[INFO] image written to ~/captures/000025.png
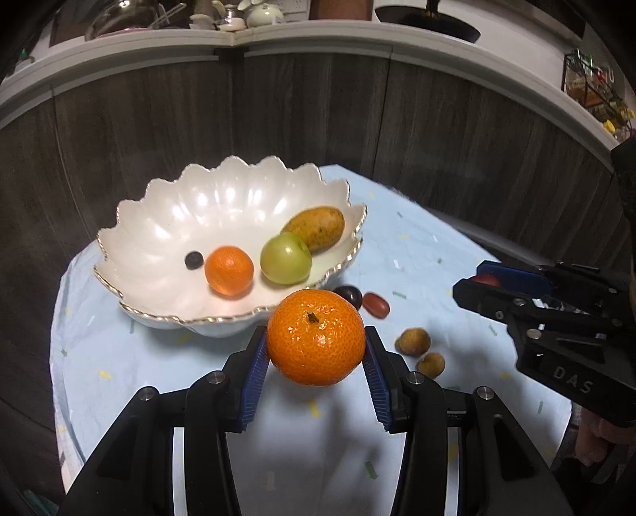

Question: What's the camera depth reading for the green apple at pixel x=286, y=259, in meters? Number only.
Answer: 0.204

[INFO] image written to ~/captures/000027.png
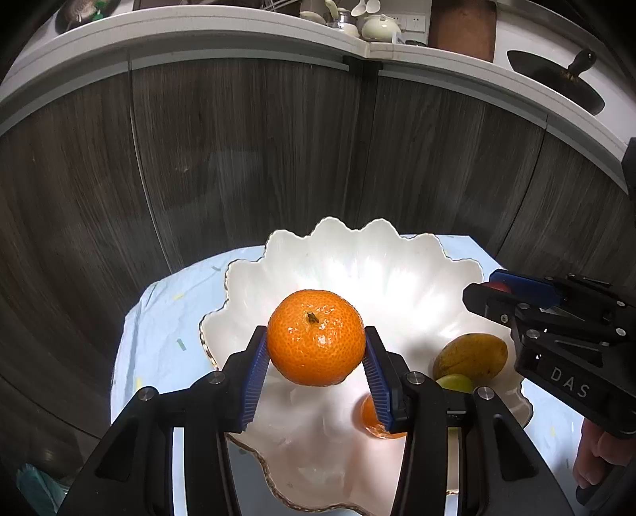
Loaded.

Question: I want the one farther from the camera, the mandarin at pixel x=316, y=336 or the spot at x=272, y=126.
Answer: spot at x=272, y=126

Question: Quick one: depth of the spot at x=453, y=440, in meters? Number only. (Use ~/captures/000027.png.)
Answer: 0.136

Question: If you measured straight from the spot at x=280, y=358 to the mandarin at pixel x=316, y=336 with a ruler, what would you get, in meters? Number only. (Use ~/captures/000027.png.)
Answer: 0.018

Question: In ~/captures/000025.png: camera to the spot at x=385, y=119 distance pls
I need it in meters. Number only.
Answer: 0.405

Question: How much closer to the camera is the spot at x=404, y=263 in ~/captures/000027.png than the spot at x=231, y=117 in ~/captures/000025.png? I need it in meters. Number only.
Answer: 0.250

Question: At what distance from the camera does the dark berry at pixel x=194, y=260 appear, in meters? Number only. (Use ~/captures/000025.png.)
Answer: 0.233

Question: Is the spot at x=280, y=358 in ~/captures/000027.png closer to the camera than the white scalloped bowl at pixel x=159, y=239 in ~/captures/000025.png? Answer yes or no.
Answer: yes

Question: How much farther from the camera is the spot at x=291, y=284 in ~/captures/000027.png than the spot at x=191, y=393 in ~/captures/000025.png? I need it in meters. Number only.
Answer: 0.172

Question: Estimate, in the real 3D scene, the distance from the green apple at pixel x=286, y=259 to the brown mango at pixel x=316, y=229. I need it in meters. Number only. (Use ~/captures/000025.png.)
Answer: 0.050

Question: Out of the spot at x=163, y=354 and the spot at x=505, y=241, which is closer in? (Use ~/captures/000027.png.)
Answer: spot at x=163, y=354

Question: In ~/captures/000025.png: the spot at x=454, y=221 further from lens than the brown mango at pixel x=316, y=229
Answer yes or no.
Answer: yes

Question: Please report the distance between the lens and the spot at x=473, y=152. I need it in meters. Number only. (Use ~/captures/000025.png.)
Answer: 0.366

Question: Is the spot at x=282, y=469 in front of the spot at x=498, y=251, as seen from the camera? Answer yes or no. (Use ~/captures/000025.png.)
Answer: yes

